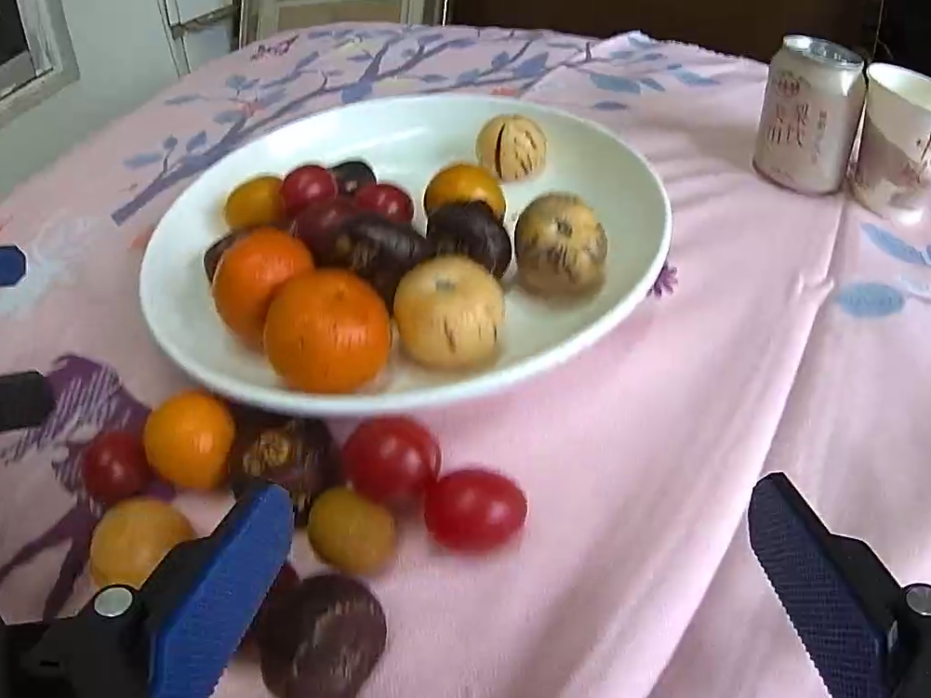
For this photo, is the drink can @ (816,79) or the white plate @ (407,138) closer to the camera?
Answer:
drink can
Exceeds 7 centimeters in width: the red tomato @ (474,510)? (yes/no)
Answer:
no
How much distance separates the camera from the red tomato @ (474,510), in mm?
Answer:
160
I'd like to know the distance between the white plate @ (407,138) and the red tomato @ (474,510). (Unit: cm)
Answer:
26.4
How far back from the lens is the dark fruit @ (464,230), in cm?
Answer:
22.9
